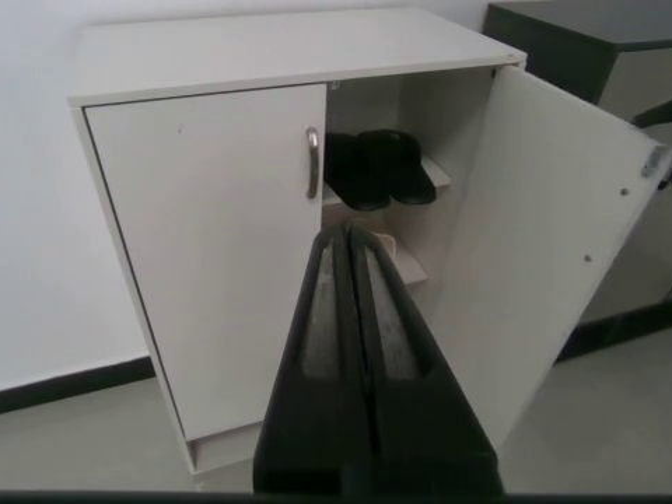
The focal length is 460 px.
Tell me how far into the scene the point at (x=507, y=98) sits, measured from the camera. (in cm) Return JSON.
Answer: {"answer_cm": 54.1}
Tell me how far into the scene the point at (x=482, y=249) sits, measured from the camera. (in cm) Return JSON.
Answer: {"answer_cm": 68.1}
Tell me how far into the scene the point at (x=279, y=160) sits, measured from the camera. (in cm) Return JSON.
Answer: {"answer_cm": 47.0}
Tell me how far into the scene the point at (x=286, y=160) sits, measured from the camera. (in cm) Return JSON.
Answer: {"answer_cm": 47.3}
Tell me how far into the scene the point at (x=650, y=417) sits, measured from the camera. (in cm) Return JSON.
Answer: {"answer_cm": 99.7}
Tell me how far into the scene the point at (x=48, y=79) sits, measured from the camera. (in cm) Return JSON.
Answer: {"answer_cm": 57.2}
